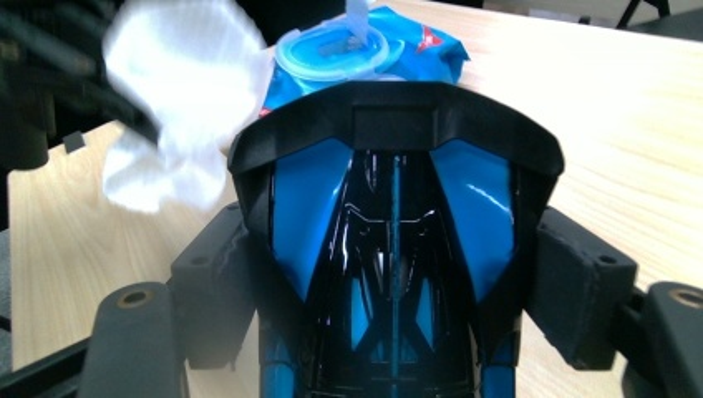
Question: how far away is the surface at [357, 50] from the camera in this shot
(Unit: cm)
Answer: 31.8 centimetres.

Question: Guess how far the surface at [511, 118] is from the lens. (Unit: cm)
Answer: 6.9 centimetres.

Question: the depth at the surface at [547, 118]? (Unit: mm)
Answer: 303 millimetres.

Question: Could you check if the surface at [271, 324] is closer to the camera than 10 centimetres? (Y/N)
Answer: Y.

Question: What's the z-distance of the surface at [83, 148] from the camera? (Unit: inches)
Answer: 16.6 inches.

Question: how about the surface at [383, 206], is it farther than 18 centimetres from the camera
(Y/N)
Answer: N.

